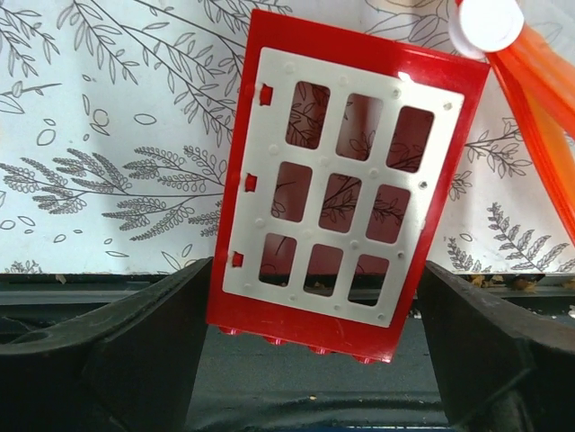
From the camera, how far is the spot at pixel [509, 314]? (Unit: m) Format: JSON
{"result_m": 0.087}
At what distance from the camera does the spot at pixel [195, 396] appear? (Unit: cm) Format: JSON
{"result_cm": 17.8}
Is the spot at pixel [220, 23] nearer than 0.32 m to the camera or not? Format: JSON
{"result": true}
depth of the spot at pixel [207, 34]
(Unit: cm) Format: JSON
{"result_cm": 13.3}
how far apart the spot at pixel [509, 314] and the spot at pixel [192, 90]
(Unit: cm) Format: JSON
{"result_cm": 12.1}
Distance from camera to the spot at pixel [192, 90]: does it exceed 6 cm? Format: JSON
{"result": true}
